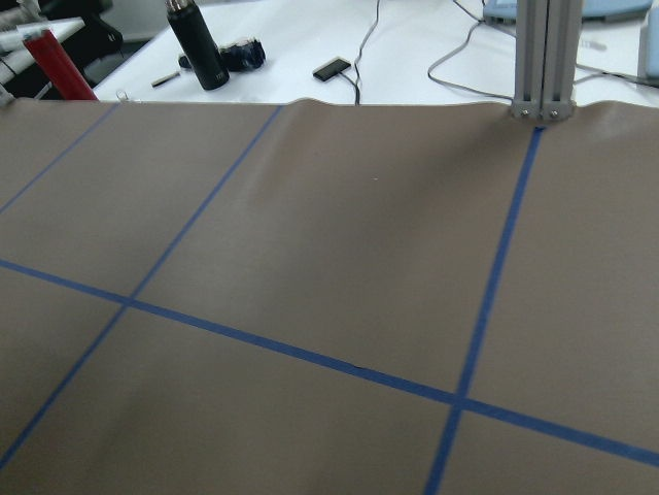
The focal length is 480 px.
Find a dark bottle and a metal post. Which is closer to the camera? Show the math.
Dark bottle: pixel (197, 46), depth ≈ 104.3 cm
Metal post: pixel (546, 53), depth ≈ 51.5 cm
Compare the depths: 51.5 < 104.3
Closer: metal post
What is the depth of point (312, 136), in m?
0.69
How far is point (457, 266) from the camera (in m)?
0.48
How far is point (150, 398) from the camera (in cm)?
47.4
